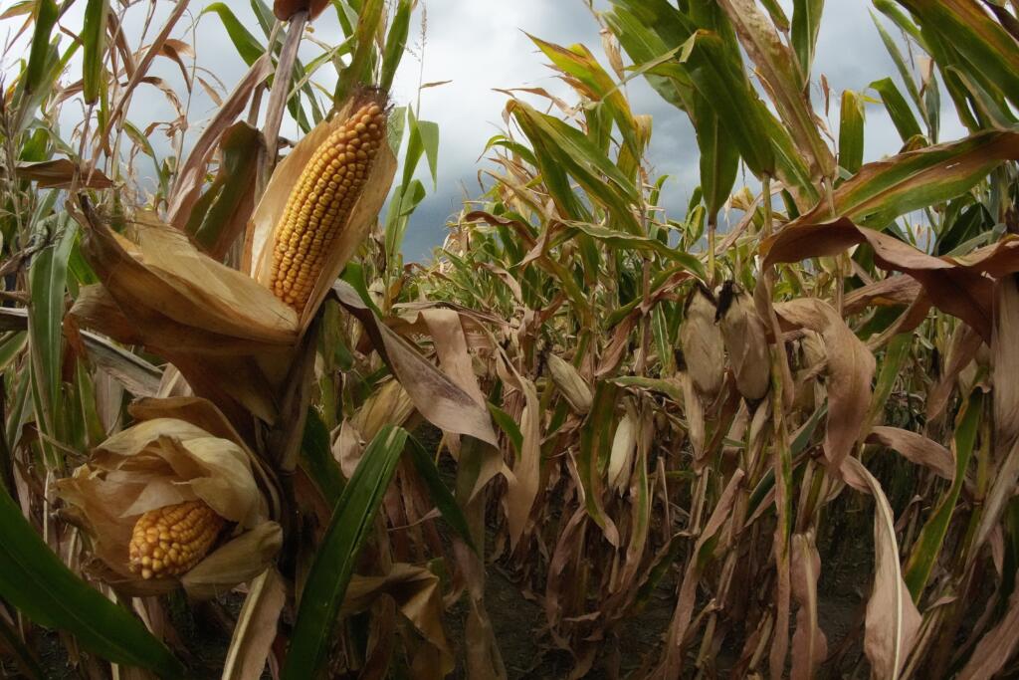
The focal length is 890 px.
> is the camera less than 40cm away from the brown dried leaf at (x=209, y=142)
No
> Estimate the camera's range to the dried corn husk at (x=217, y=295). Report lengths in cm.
65.3
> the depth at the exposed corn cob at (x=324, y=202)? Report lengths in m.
0.683
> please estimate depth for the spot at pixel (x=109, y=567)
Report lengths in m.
0.653
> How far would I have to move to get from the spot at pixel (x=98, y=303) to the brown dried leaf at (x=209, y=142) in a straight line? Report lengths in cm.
26.6
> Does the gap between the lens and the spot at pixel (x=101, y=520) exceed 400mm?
Yes
